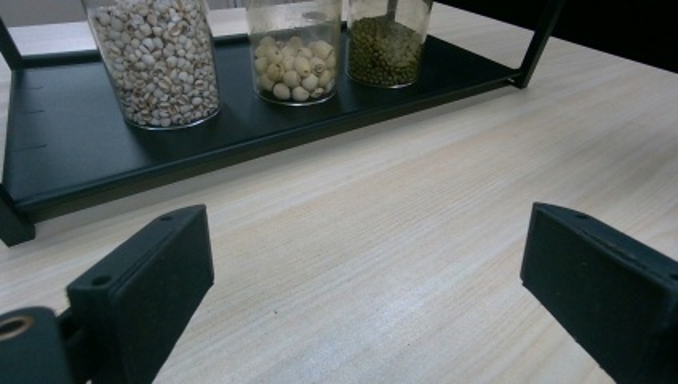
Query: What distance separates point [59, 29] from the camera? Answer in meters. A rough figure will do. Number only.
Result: 0.37
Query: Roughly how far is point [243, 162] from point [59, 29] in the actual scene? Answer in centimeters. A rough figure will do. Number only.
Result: 34
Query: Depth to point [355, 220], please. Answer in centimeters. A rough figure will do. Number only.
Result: 17
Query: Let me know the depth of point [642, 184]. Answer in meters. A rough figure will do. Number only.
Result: 0.21
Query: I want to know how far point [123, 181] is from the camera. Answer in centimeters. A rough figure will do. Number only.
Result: 16
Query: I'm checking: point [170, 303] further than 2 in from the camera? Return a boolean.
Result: true
